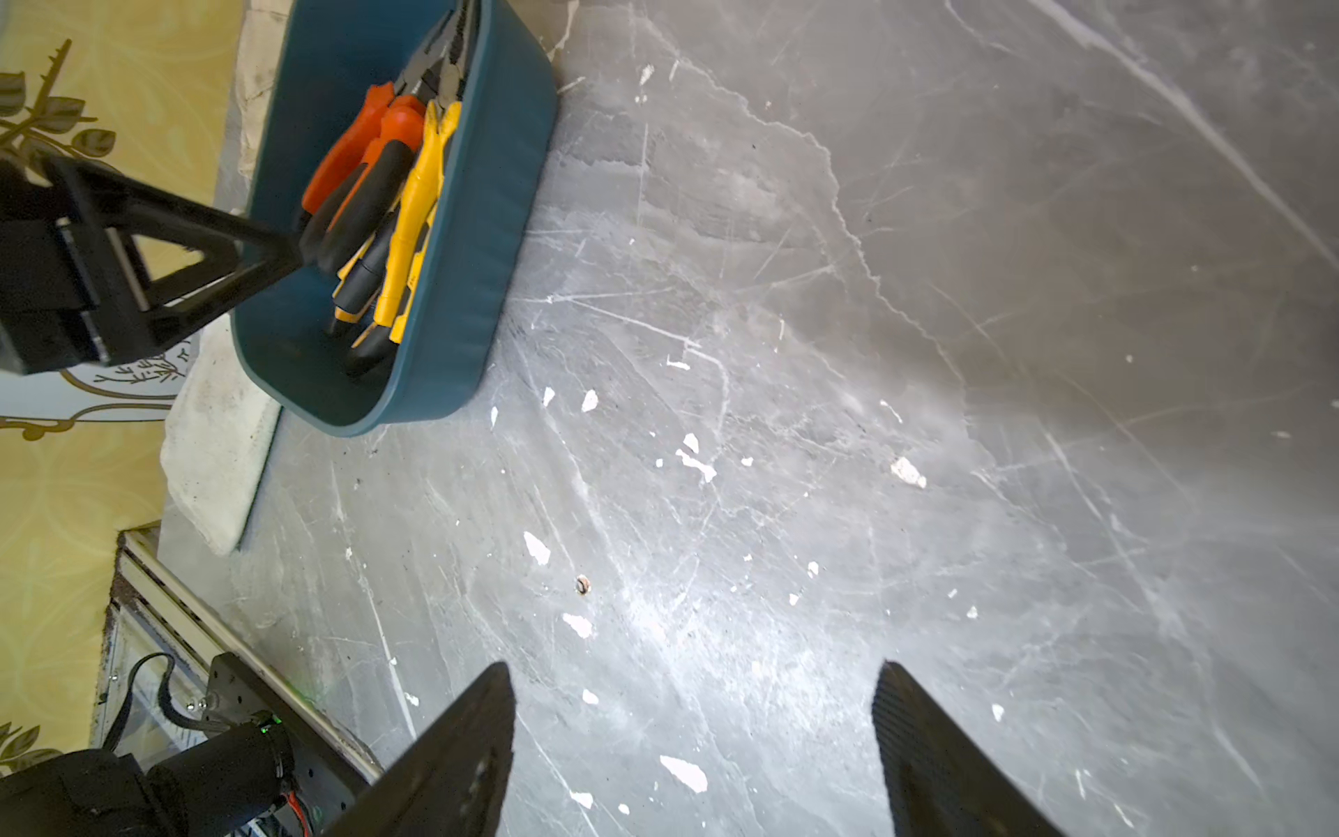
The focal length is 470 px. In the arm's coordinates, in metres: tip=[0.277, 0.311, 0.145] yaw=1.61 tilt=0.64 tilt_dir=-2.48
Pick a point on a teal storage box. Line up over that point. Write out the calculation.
Teal storage box: at (351, 42)
Spot straight below the gripper: (802, 551)
Offset right in the picture ≈ -0.254 m
Offset up in the picture ≈ 0.268 m
Picture right, in the arm's axes = (cos(yaw), sin(yaw)) = (cos(1.61), sin(1.61)) = (-0.039, 0.999)
Picture up, in the arm's axes = (-sin(yaw), cos(yaw)) = (-0.999, -0.039)
Move = offset right × picture right + offset up × picture up = -0.254 × (-0.039, 0.999) + 0.268 × (-0.999, -0.039) = (-0.258, -0.264) m
Target = tip + move = (0.277, 0.311) + (-0.258, -0.264) = (0.019, 0.047) m
Length of the move = √((-0.258)² + (-0.264)²) = 0.369 m
Lined up before the move (within 0.02 m)? 0.369 ≥ 0.02, so no
